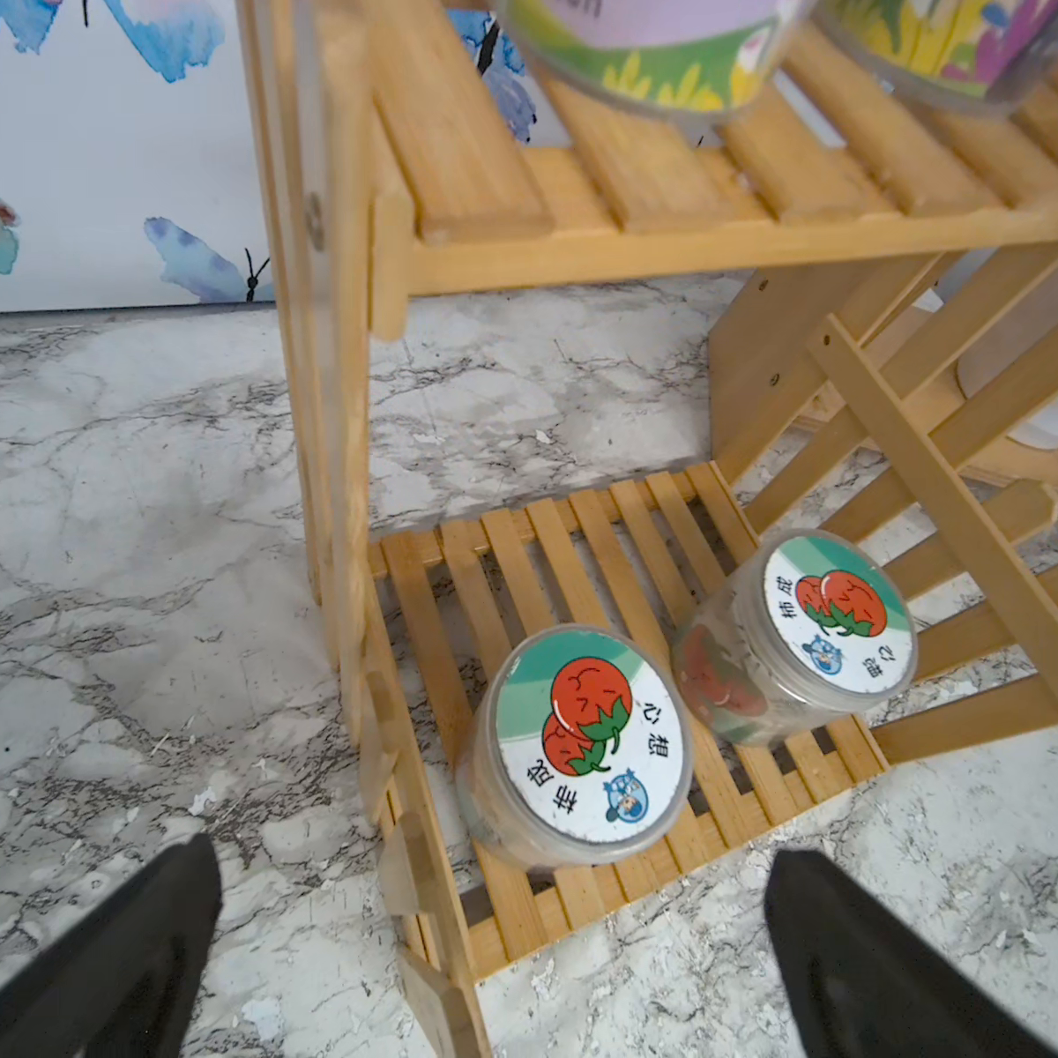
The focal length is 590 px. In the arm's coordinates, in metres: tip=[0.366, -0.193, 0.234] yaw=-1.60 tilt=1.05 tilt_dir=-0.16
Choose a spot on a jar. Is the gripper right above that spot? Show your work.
Jar: at (579, 762)
Going straight down, the gripper lands at: (393, 921)
Error right in the image ≈ 0.058 m
Error up in the image ≈ 0.045 m
Image right, in the arm's axes = (cos(yaw), sin(yaw)) = (cos(-1.60), sin(-1.60)) = (-0.029, -1.000)
Image up, in the arm's axes = (-sin(yaw), cos(yaw)) = (1.000, -0.029)
Move = error right * image right + error up * image up = 0.058 * (-0.029, -1.000) + 0.045 * (1.000, -0.029) = (0.043, -0.059) m
New position = tip + move = (0.366, -0.193) + (0.043, -0.059) = (0.409, -0.252) m
Distance to move = sqrt(0.043^2 + (-0.059)^2) = 0.073 m
Lined up (within 0.02 m)? 0.073 >= 0.02, so no
